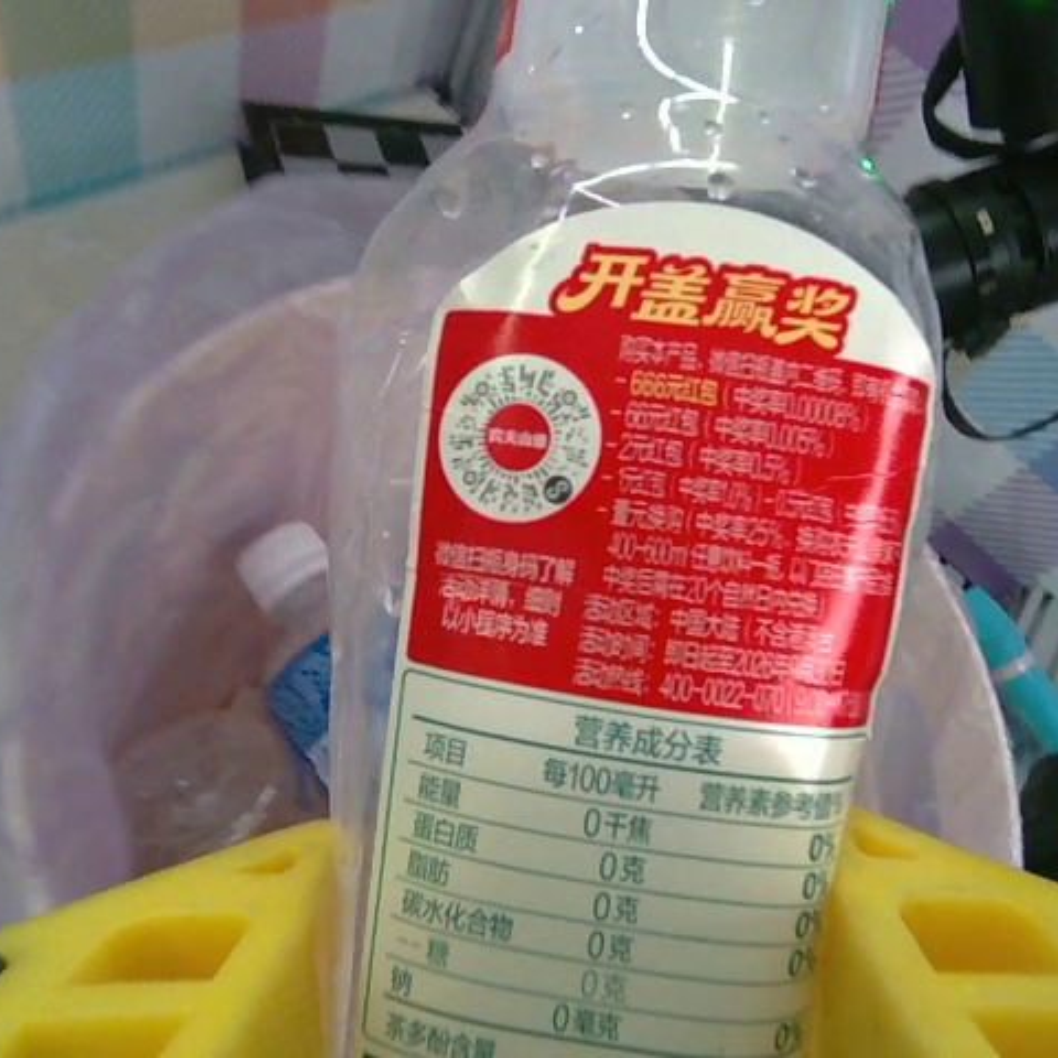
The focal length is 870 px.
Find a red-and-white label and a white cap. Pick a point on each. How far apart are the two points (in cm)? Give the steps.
Red-and-white label: pixel (682, 397), depth ≈ 6.5 cm
White cap: pixel (285, 556), depth ≈ 28.9 cm
Gap in the image plane ≈ 10.1 cm
Depth gap = 28.9 − 6.5 = 22.4 cm
Total distance = √(gap in the image plane² + depth gap²) = √(10.1² + 22.4²) = 24.6 cm
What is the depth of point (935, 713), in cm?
28.3
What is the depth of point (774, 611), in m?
0.067
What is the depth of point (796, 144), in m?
0.072
